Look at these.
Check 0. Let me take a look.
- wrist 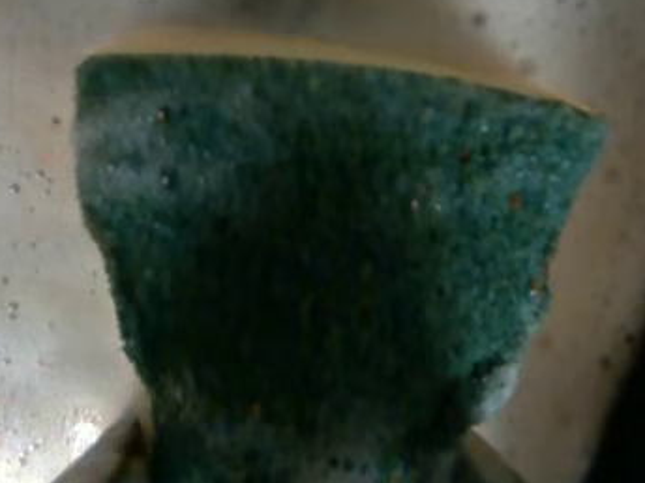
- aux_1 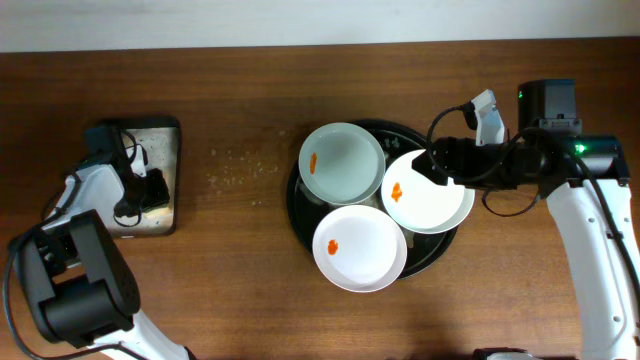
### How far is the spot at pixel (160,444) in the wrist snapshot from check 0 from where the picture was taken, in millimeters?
about 78 mm

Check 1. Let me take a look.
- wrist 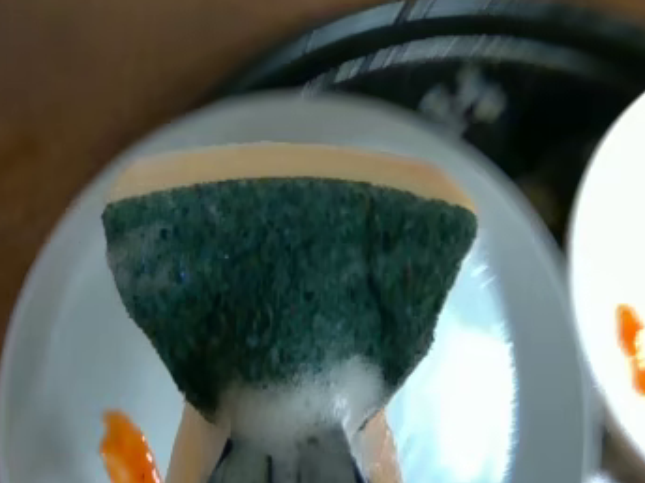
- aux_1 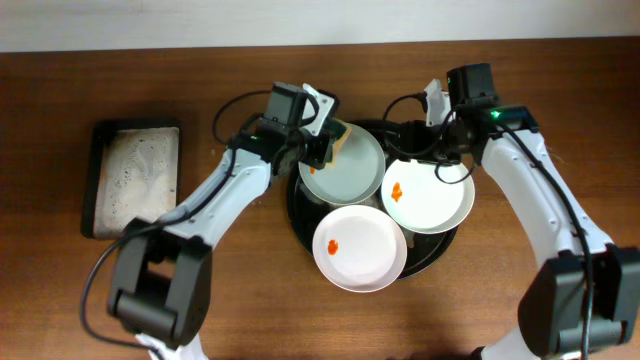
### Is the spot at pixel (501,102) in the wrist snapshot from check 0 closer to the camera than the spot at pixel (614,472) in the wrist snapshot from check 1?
yes

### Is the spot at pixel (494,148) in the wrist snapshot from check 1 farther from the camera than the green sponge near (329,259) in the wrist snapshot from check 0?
yes

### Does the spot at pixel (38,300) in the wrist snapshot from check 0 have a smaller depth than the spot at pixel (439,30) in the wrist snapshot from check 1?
yes

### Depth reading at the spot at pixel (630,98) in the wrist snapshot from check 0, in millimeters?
about 93 mm

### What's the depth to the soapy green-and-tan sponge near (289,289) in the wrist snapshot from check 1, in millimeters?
about 90 mm

